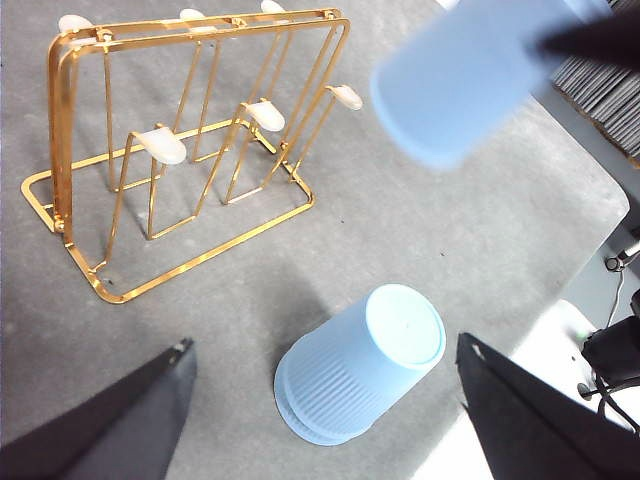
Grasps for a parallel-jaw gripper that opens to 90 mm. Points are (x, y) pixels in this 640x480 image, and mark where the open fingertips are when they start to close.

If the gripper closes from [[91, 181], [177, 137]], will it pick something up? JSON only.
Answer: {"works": true}

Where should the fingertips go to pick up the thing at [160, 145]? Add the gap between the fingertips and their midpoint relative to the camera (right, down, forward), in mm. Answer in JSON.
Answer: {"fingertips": [[104, 170], [185, 161]], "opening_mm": 48, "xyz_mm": [-108, -45, 274]}

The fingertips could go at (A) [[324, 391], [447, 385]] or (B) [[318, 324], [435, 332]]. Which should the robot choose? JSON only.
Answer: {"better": "B", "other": "slips"}

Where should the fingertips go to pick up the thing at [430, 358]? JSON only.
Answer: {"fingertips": [[334, 294], [436, 373]]}

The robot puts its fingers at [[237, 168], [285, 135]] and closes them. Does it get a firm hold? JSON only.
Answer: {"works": true}

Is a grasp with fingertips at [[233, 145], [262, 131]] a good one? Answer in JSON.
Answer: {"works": true}

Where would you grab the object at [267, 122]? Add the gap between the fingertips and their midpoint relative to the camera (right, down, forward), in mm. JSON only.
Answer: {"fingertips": [[231, 143], [261, 129]], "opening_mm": 32, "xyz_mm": [-58, -75, 328]}

